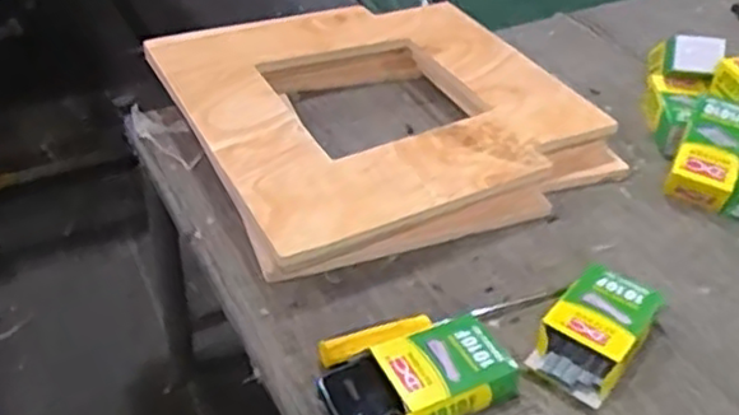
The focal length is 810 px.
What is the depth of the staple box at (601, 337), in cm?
77.0
